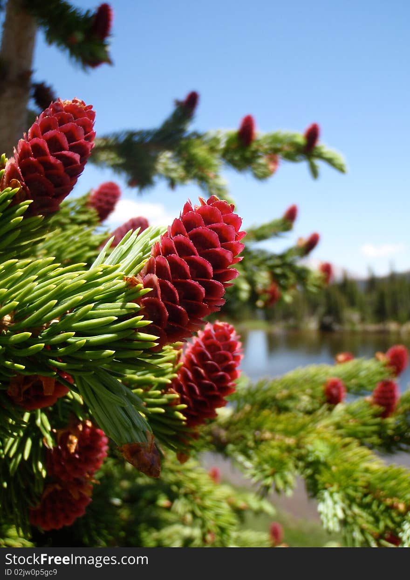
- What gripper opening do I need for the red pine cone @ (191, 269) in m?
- about 0.020 meters
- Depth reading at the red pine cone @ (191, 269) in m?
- about 0.133 meters
